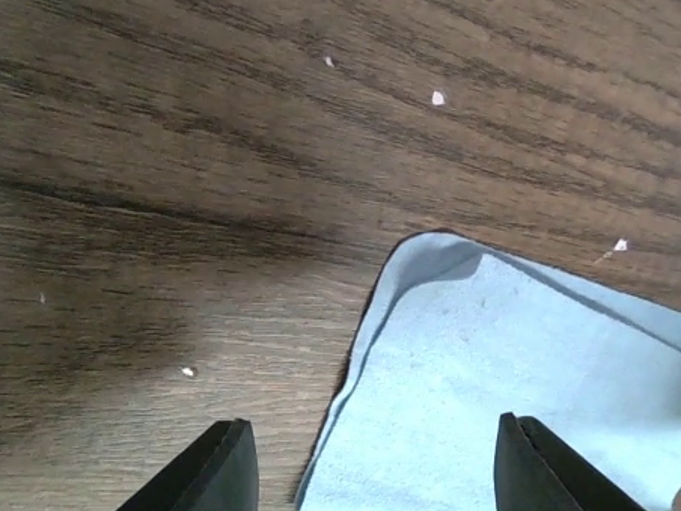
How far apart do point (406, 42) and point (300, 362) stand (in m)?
0.067

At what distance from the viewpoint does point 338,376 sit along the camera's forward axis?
0.420 ft

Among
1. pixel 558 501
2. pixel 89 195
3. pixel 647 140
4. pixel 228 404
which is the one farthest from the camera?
pixel 647 140

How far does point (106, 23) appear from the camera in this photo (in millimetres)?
93

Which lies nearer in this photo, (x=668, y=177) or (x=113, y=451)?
(x=113, y=451)

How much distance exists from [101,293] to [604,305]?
0.122m

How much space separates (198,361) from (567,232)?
9.0cm

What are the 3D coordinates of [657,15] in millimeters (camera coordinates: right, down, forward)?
(75, -57, 133)

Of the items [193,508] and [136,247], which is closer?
[193,508]

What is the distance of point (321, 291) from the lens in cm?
12.1

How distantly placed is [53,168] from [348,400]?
7.5 cm

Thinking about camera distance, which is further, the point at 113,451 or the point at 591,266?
the point at 591,266

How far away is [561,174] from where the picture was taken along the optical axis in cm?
13.5

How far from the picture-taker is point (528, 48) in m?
0.122

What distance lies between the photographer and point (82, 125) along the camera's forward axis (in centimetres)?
9.6

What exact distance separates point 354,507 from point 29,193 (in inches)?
3.84

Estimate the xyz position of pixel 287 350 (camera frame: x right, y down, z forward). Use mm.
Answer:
(-11, 19, 122)

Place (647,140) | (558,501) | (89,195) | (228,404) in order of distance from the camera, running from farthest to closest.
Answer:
(647,140) → (228,404) → (89,195) → (558,501)

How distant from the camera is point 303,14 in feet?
0.339

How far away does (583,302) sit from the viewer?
150mm

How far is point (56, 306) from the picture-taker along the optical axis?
4.04 inches

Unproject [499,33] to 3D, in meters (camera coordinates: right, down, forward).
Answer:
(0.033, -0.046, 0.119)

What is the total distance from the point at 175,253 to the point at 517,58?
80 mm
